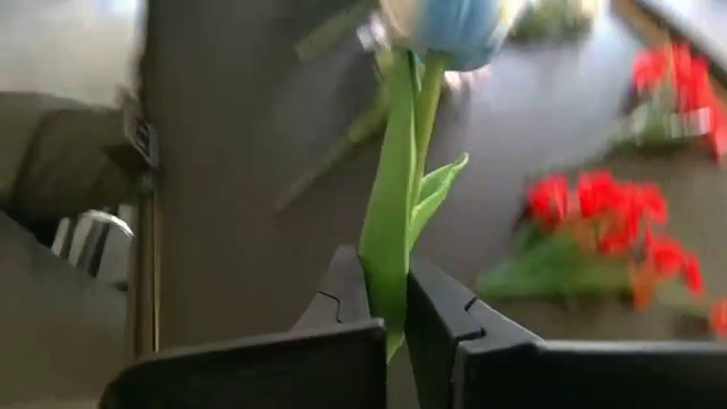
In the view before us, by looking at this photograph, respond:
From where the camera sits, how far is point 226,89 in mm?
435

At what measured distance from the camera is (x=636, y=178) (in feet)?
1.34

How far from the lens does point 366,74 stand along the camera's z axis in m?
0.46

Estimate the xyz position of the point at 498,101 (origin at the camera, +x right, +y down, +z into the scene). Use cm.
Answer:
(15.9, -12.8, 45.4)

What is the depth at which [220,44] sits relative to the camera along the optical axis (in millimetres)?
476

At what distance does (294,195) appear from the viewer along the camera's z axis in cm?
36.7

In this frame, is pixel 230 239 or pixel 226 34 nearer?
pixel 230 239

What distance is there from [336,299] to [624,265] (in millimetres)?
361

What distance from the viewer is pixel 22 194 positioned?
21.84 inches

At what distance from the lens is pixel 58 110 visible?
58.5cm

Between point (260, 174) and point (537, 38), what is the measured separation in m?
0.43

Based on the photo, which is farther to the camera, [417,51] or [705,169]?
[705,169]

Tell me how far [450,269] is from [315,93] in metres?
0.26

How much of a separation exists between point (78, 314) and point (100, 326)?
32 millimetres

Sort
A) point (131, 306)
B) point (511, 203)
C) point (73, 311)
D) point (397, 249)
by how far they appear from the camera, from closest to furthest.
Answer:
point (397, 249), point (131, 306), point (511, 203), point (73, 311)

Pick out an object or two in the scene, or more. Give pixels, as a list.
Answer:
- white flower [448,26]

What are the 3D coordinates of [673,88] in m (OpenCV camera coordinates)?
(0.405, -0.157, 0.488)

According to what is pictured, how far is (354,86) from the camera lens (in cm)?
45.0
